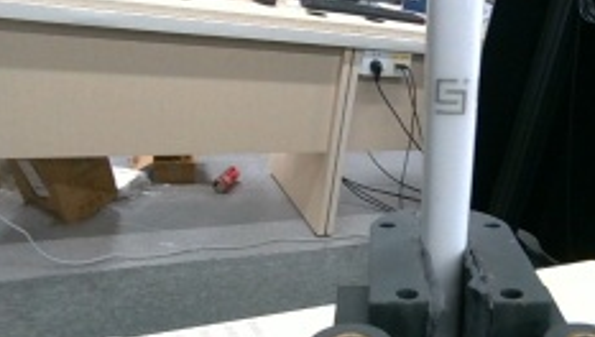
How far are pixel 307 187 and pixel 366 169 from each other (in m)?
0.60

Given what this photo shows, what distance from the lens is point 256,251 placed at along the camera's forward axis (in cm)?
189.1

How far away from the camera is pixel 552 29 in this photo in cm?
148.4

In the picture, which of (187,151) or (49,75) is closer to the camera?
(49,75)

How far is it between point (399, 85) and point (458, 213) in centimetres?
178.4

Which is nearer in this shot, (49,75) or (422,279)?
(422,279)

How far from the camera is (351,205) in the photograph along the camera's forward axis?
2279mm

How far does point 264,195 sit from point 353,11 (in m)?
0.82

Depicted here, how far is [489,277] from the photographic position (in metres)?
0.08

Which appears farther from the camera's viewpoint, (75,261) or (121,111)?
(75,261)

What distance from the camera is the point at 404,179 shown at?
98.88 inches

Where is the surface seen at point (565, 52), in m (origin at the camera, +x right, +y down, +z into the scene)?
(0.748, -0.329, 1.482)

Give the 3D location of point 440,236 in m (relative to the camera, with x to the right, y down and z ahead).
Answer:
(0.024, 0.011, 0.090)

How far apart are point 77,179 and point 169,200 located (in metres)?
0.36

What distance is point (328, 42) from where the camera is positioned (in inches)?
65.95

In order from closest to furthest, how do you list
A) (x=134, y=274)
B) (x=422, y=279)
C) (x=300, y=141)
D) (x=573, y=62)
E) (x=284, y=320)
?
1. (x=422, y=279)
2. (x=284, y=320)
3. (x=573, y=62)
4. (x=134, y=274)
5. (x=300, y=141)

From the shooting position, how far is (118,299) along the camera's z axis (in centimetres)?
159.1

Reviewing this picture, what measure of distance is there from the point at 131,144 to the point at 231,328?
1.21m

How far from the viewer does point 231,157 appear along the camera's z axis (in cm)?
259.7

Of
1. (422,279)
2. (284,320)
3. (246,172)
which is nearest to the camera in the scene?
(422,279)

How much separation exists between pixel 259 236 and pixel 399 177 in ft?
2.79

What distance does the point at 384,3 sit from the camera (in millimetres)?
2154

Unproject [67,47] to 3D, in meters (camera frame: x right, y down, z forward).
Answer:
(-0.549, -0.291, 1.488)
